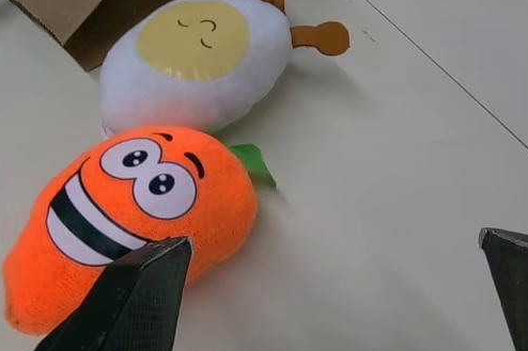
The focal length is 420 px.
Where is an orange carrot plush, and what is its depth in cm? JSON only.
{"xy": [148, 186], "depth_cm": 14.8}
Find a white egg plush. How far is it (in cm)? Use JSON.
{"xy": [192, 66], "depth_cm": 18.0}
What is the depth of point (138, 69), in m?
0.18
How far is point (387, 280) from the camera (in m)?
0.18
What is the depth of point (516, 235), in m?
0.09
